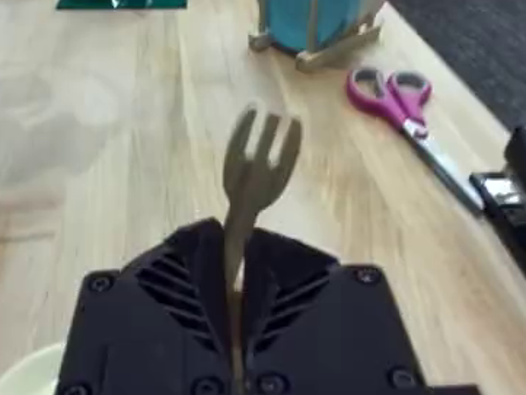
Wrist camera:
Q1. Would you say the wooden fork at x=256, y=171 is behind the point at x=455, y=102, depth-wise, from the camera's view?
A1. no

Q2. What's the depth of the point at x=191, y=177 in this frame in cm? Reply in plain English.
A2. The camera sees the point at x=191, y=177 at a depth of 39.5 centimeters.

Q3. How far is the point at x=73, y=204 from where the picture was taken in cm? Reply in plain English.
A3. Looking through the camera, the point at x=73, y=204 is about 36.6 centimeters away.

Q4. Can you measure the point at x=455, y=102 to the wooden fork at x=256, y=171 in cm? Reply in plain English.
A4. The distance from the point at x=455, y=102 to the wooden fork at x=256, y=171 is 35.2 centimeters.

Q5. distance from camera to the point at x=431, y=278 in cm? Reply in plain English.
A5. The point at x=431, y=278 appears at a camera distance of 33.0 centimeters.

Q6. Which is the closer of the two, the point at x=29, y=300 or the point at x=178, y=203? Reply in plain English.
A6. Between the point at x=178, y=203 and the point at x=29, y=300, the nearer to the camera turns out to be the point at x=29, y=300.

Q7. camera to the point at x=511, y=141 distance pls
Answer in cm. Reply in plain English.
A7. In camera coordinates, the point at x=511, y=141 has a depth of 35.5 centimeters.

